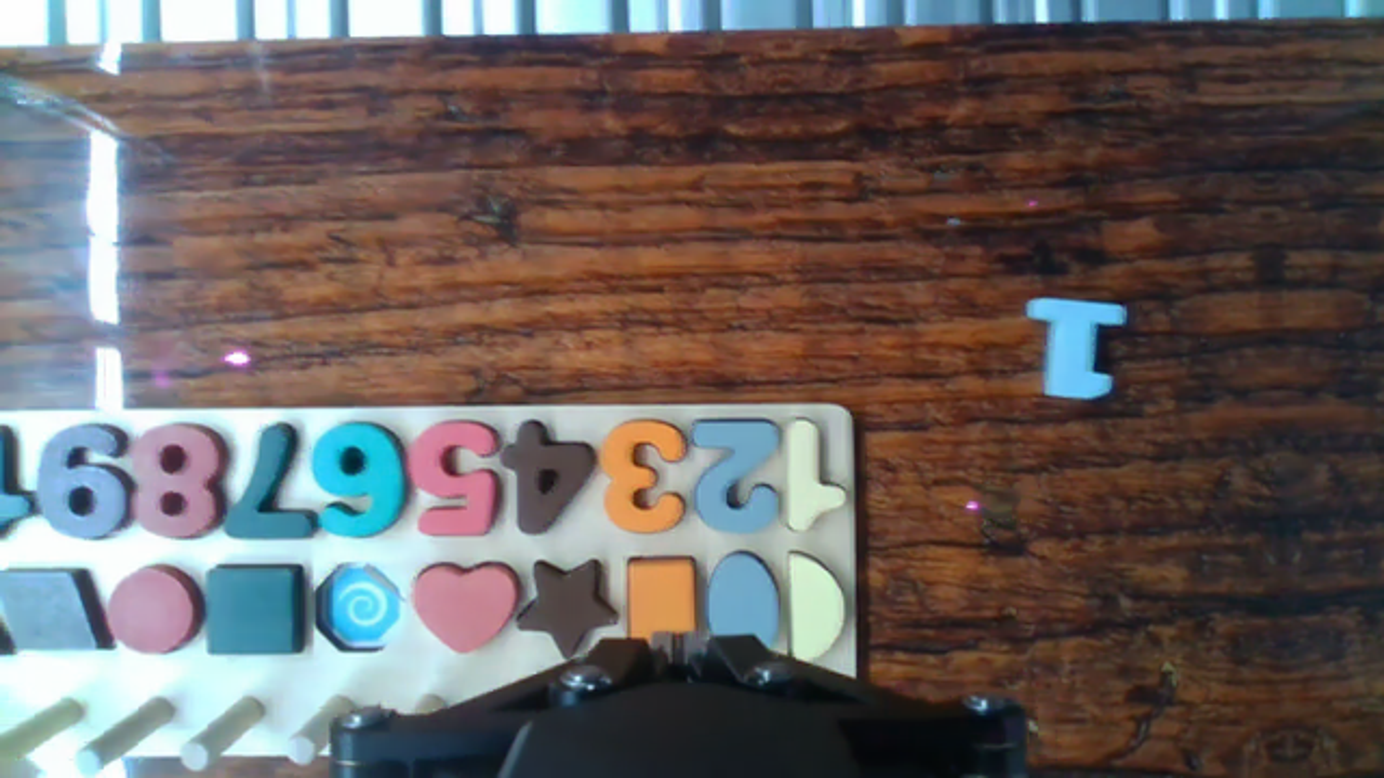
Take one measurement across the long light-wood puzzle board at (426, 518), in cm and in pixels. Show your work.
Real size ≈ 11.9 cm
Edges: (425, 409), (429, 694)
Size in pixels = √((429 - 425)² + (694 - 409)²) = 285 px
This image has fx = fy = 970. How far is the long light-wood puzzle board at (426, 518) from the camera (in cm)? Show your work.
Depth = focal length · real size / size in pixels = 970 · 11.9 / 285 = 40.5 cm
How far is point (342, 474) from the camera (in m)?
0.402
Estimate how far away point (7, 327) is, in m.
0.415
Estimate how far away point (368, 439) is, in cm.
40.3
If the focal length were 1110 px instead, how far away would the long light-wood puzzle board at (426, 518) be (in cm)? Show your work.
Depth = focal length · real size / size in pixels = 1110 · 11.9 / 285 = 46.3 cm
